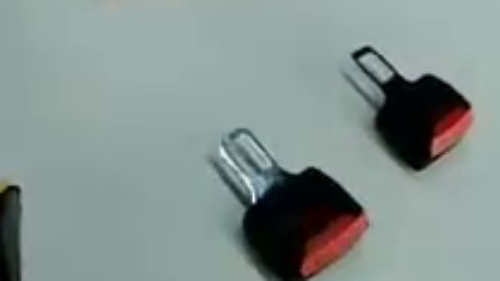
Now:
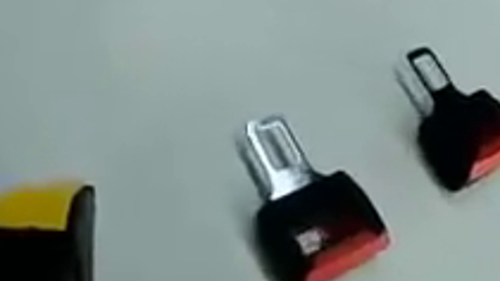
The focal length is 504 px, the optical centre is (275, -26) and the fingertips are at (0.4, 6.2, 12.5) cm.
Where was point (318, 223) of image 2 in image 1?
[299, 217]
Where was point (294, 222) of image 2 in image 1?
[277, 220]
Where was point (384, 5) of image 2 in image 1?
[322, 13]
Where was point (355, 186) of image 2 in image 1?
[328, 179]
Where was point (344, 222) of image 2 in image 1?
[323, 212]
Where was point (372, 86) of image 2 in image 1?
[324, 86]
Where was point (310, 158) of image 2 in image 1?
[279, 160]
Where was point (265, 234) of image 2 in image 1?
[253, 236]
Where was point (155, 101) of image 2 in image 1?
[127, 133]
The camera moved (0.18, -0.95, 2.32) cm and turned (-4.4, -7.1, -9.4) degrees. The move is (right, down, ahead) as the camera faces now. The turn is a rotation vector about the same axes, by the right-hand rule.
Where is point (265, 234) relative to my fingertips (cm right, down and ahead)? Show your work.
In image 1: (253, 236)
Lens distortion: significant, but it mostly cancels in the depth
Corrected for the turn = (253, 236) rotated by (4.4, 7.1, 9.4) degrees = (277, 186)
Disparity in y = 186 - 234 = -48 px
Pixels from centre = 186 - (-26) = 212 px
Depth = (focal length * move down - pixels from centre * move ahead) / disparity = (504 * (-0.95) - 212 * 2.32) / (-48) = (-478.8 - 491.84) / (-48) = -970.64 / (-48) = 20.2 cm
Right of the camera ≈ -0.4 cm
Down from the camera ≈ 11.5 cm
Offset = (right, down, depth) - fingertips = (-0.4, 11.5, 20.2) - (0.4, 6.2, 12.5) = (-0.8, 5.3, 7.7) cm
If I closed now, would that point be between the fingertips? no
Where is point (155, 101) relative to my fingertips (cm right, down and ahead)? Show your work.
In image 1: (127, 133)
Lens distortion: too large to triangulate
Estimated depth ≈ 24.8 cm
Right of the camera ≈ -6.1 cm
Down from the camera ≈ 6.5 cm
Offset = (right, down, depth) - fingertips = (-6.1, 6.5, 24.8) - (0.4, 6.2, 12.5) = (-6.5, 0.3, 12.3) cm
If I closed now, would that point be between the fingertips? no
